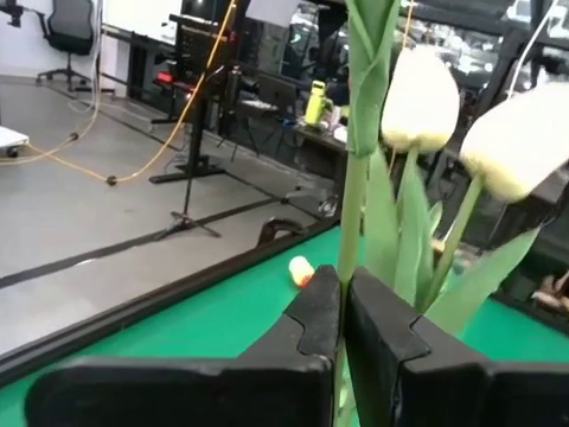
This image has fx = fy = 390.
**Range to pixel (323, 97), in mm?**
approx. 2236 millimetres

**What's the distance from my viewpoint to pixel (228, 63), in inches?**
approx. 87.6 inches

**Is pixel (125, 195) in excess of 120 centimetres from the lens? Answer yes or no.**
yes

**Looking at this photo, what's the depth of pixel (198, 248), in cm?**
approx. 220.5 centimetres

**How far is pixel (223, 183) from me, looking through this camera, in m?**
approx. 3.150 metres

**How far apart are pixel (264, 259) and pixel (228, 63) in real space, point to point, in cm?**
approx. 187.6 centimetres

